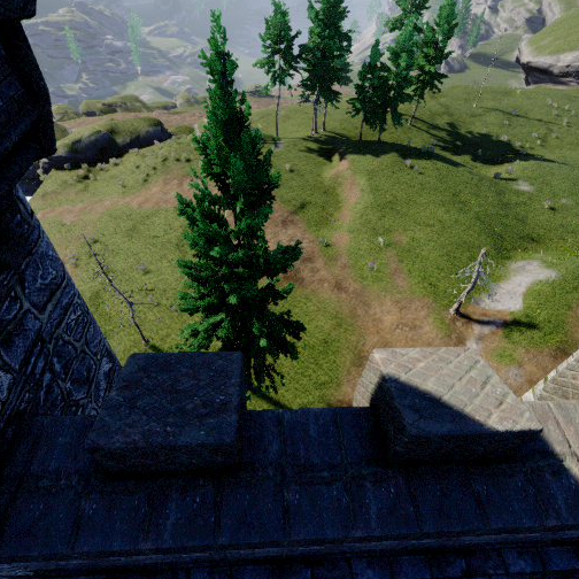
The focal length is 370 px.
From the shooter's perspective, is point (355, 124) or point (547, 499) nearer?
point (547, 499)

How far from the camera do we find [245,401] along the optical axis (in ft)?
17.0

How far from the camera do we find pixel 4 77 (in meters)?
3.25

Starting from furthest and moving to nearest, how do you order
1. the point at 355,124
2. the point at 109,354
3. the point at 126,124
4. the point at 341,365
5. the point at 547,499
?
the point at 355,124
the point at 126,124
the point at 341,365
the point at 109,354
the point at 547,499

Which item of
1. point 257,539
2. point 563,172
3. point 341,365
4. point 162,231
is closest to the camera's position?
point 257,539

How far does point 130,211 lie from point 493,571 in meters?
31.8

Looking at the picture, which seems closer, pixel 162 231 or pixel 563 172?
pixel 162 231

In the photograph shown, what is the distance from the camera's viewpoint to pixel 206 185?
8.60 m

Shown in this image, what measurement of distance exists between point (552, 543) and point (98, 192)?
38.0 meters

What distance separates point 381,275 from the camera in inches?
919

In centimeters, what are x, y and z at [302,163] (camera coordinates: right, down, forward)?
(125, -1200, 3393)

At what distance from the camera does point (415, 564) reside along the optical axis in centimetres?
520

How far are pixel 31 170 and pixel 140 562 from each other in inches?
1751

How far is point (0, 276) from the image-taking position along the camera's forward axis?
4.02 m

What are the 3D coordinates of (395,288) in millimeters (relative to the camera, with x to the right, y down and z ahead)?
(6429, -137, 22299)

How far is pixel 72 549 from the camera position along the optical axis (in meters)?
3.71

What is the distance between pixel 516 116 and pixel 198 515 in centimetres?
5536

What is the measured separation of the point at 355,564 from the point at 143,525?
297 cm

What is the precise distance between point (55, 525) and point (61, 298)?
9.24ft

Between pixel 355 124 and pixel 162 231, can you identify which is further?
pixel 355 124

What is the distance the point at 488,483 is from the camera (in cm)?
428

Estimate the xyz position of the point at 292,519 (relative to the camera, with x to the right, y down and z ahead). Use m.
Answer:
(0.03, 2.35, 3.96)

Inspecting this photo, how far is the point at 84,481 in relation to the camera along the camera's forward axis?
13.4 feet
